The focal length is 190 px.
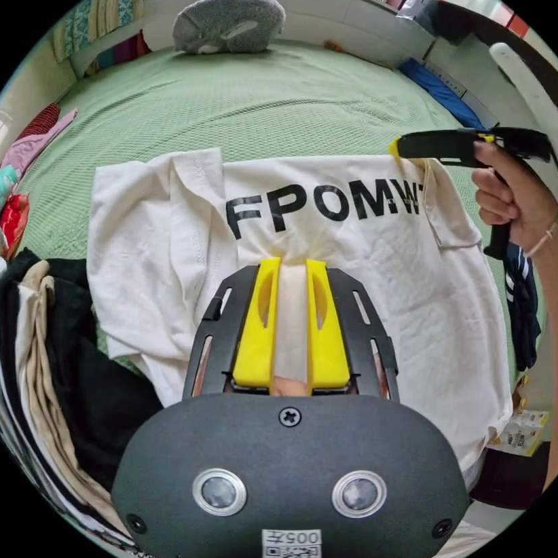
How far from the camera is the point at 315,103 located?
0.291 meters

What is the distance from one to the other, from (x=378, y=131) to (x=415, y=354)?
0.409 meters

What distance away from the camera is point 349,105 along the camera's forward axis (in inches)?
12.42

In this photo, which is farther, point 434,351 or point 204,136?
point 204,136

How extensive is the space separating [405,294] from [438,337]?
0.291 ft

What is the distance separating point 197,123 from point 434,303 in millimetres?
447

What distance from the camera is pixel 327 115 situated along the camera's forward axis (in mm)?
276

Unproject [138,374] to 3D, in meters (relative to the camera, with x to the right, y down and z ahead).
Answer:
(-0.129, 0.087, 0.134)

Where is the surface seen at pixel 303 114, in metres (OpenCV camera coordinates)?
(0.039, -0.299, 0.266)

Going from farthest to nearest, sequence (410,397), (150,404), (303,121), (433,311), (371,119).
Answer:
(371,119)
(303,121)
(433,311)
(410,397)
(150,404)

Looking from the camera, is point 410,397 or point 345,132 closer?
point 410,397

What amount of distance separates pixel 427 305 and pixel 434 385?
0.113m

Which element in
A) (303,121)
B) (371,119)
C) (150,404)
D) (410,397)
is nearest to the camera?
(150,404)

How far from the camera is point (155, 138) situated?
213mm

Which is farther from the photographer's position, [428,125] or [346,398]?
[428,125]

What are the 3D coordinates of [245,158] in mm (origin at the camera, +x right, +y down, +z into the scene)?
(-45, -154, 214)

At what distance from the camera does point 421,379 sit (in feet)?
0.587

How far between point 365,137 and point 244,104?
23.0 cm

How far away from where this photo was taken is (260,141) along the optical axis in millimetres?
227

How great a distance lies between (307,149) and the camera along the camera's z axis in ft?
0.765

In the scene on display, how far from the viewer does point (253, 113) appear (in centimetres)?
25.0

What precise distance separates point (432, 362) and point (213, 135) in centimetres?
44.0

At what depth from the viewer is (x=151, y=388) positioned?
0.433 ft
